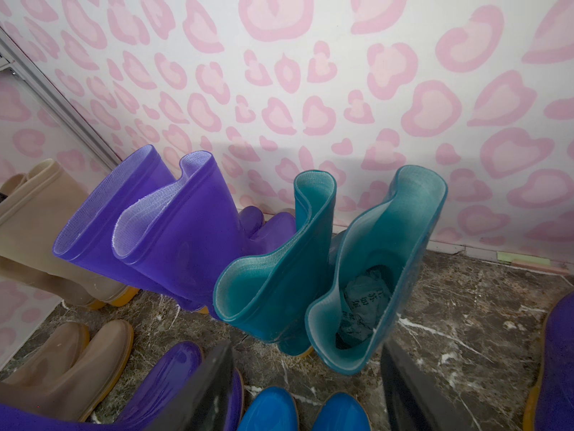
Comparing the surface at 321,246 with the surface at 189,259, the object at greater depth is the surface at 189,259.
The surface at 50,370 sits 45.3 centimeters from the camera.
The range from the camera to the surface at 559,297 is 34.1 centimeters.
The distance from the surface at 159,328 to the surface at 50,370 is 17.2 centimeters.
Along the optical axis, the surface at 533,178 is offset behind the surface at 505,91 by 5.1 centimeters.
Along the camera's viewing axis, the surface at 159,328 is 50.0 centimeters out.
